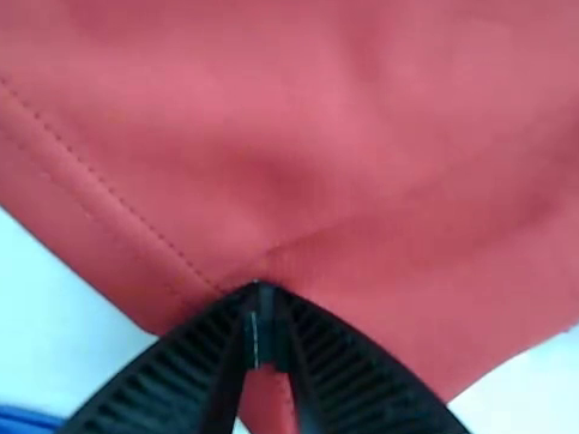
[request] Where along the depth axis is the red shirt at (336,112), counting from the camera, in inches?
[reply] around 4.9 inches
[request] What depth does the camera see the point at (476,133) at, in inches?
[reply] around 5.3 inches
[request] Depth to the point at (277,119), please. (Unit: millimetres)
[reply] around 122 millimetres
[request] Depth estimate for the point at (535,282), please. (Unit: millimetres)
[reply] around 146 millimetres
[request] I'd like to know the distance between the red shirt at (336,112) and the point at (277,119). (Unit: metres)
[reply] around 0.014 metres
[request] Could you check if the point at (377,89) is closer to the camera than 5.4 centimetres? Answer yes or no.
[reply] no
